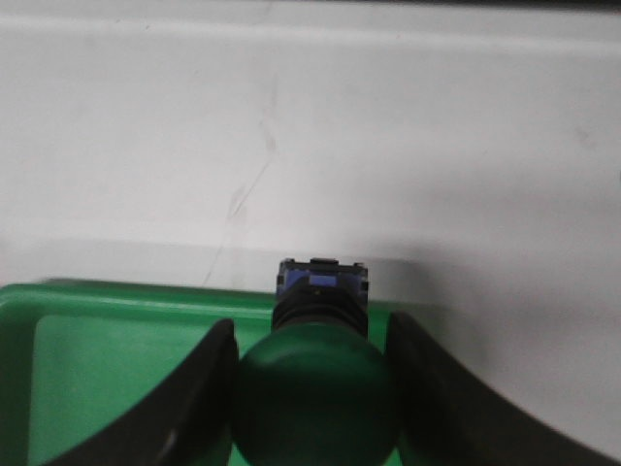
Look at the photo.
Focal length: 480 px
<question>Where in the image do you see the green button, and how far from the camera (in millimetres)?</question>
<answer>(315, 389), 96 millimeters</answer>
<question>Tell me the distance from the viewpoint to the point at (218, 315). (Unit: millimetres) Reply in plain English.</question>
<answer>It's 251 millimeters away.</answer>
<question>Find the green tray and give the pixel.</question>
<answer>(117, 302)</answer>
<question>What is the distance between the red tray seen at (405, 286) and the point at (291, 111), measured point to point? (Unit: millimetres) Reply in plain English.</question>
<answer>I don't see the red tray anywhere in the frame.</answer>
